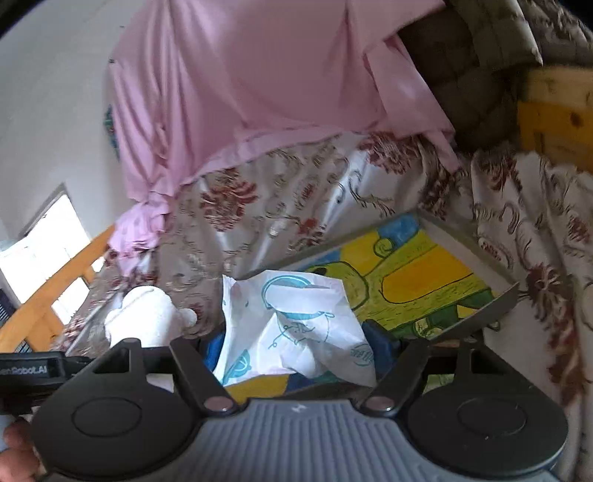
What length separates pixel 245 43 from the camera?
69.1cm

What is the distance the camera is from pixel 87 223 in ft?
3.897

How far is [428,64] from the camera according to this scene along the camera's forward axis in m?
0.453

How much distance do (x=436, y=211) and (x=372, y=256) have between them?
0.511 ft

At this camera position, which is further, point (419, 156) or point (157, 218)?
point (157, 218)

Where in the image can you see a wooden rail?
[48, 297]

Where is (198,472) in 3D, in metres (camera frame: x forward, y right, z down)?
(0.035, -0.018, 0.037)

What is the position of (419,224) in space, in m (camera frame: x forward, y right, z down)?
(0.421, 0.196, -0.056)

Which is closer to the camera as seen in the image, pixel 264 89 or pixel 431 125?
pixel 431 125

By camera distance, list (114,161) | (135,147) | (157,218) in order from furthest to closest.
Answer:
1. (114,161)
2. (135,147)
3. (157,218)

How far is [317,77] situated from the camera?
72.8 centimetres

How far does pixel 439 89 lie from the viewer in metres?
0.461

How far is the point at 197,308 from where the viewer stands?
1.451ft

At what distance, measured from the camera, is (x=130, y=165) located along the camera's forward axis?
915 millimetres

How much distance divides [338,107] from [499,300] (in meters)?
0.745

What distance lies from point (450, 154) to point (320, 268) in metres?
0.355

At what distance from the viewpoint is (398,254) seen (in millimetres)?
393

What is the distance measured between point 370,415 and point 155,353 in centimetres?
7.0
